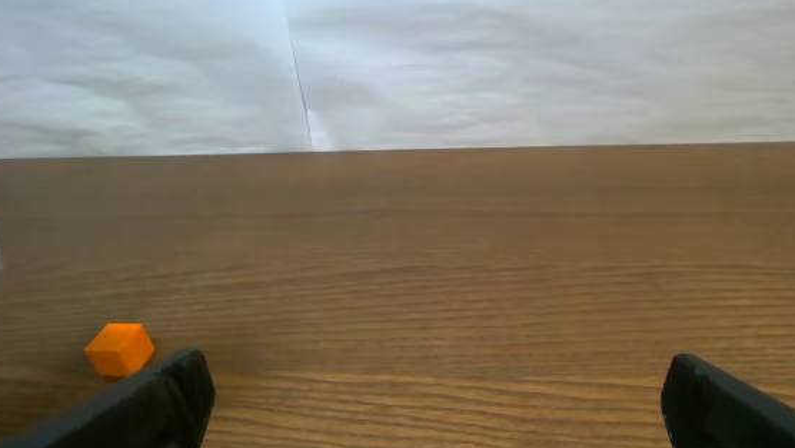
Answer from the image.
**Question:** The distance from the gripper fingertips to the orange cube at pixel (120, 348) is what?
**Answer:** approx. 31.0 cm

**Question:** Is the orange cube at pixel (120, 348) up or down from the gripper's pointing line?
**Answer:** down

